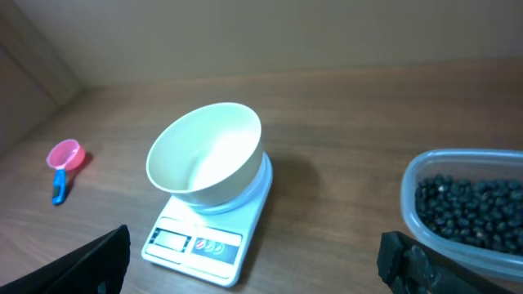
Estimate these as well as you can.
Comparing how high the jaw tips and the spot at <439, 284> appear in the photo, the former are higher.
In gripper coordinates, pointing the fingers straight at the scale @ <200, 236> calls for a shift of 8 centimeters left and 19 centimeters down.
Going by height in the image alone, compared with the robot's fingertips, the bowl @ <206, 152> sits higher.
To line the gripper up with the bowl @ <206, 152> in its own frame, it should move 9 centimeters left and 12 centimeters down.
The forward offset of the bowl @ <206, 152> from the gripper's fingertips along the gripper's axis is 32 centimeters.
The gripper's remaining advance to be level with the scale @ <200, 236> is 20 centimeters.
